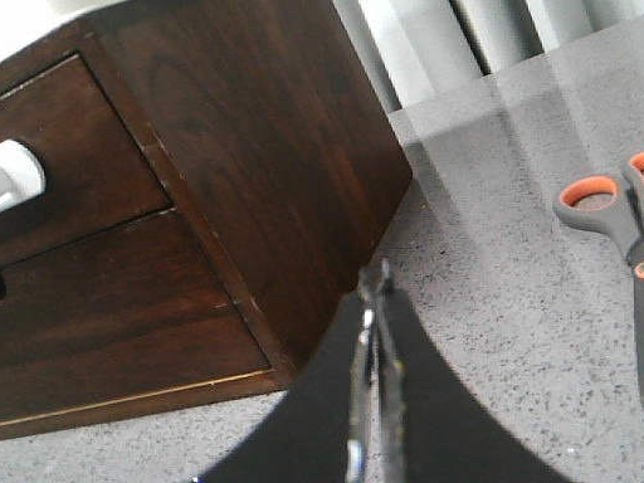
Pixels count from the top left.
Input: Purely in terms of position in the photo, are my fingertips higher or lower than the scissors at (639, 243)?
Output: lower
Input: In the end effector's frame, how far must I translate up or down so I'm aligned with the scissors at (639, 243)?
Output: 6.5 centimeters down
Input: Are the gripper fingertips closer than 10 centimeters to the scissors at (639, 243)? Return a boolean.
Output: false
